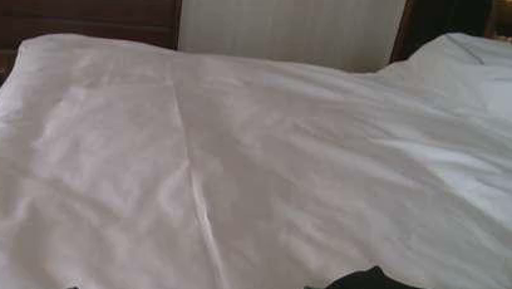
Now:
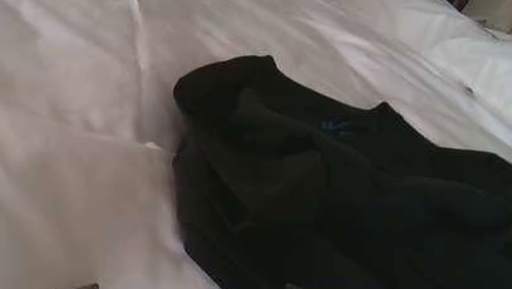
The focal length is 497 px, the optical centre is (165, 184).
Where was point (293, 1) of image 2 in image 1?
[364, 117]
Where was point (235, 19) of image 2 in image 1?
[314, 183]
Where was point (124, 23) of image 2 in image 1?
[204, 277]
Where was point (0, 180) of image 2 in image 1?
out of view
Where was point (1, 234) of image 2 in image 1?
out of view
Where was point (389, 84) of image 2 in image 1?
out of view
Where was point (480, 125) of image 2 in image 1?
out of view
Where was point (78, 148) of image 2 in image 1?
out of view
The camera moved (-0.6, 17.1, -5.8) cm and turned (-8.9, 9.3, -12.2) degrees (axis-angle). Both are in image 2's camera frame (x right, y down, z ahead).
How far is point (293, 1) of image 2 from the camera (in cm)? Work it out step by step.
Match in image 1: (364, 117)
Lens distortion: small
With the camera's turn undone = (364, 117) rotated by (8.9, -9.3, 12.2) degrees = (297, 77)
Disparity in y = 77 - 1 = 76 px
Pixels from centre = 77 - 184 = -107 px
Depth = (focal length * move down - pixels from centre * move ahead) / disparity = (497 * 17.1 - (-107) * (-5.8)) / 76 = (8498.7 - 620.6) / 76 = 7878.1 / 76 = 103.7 cm
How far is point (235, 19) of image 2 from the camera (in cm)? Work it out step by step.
Match in image 1: (314, 183)
Lens distortion: small
With the camera's turn undone = (314, 183) rotated by (8.9, -9.3, 12.2) degrees = (236, 129)
Disparity in y = 129 - 19 = 110 px
Pixels from centre = 129 - 184 = -55 px
Depth = (focal length * move down - pixels from centre * move ahead) / disparity = (497 * 17.1 - (-55) * (-5.8)) / 110 = (8498.7 - 319) / 110 = 8179.7 / 110 = 74.4 cm
